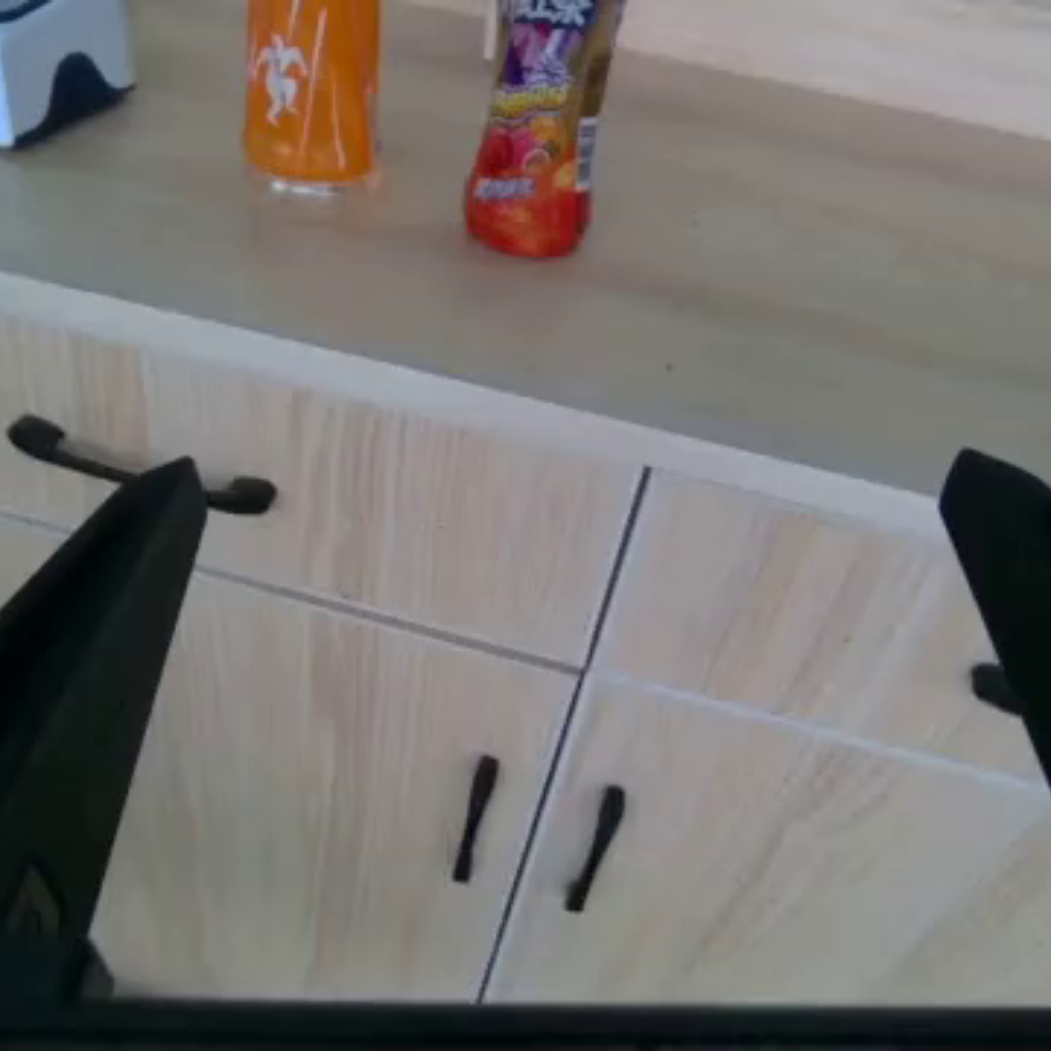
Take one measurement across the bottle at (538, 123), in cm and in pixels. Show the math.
Actual size ≈ 4.8 cm
Opposite edges: (489, 115), (593, 132)
Apparent size = sqrt((593 - 489)^2 + (132 - 115)^2) = 105 px
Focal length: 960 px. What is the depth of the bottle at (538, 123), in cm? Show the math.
Distance from the camera = focal length * actual size / apparent size = 960 * 4.8 / 105 = 43.9 cm
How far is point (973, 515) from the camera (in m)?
0.12
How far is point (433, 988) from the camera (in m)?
0.82
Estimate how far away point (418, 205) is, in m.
0.51
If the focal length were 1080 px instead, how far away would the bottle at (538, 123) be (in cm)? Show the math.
Distance from the camera = focal length * actual size / apparent size = 1080 * 4.8 / 105 = 49.4 cm
